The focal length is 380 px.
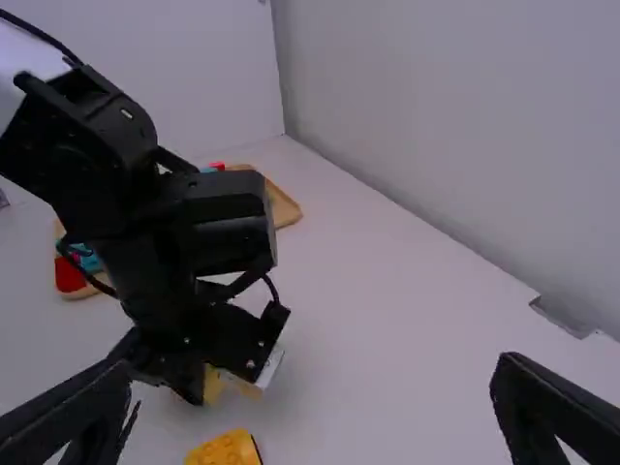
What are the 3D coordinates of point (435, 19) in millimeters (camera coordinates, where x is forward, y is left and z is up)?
(503, -166, 290)

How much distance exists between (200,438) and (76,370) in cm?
17.6

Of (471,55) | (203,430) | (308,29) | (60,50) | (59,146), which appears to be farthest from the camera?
(308,29)

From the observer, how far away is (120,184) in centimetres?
20.8

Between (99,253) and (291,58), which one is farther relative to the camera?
(291,58)

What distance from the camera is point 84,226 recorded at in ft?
0.73

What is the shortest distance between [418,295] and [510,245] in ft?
0.50

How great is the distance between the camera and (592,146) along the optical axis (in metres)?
0.39

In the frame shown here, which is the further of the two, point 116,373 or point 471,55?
point 471,55

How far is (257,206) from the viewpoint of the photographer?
0.777ft

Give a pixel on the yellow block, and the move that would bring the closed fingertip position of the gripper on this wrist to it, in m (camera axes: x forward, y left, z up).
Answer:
(212,385), offset (0.270, 0.096, -0.108)

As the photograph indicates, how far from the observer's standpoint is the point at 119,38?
72.2 centimetres

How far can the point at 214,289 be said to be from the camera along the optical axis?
29.6 cm

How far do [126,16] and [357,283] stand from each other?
665 millimetres

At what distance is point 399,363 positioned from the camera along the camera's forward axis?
1.298 ft

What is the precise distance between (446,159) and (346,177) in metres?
0.24

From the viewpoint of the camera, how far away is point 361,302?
473mm

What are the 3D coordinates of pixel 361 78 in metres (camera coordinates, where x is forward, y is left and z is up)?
(0.677, -0.090, 0.283)
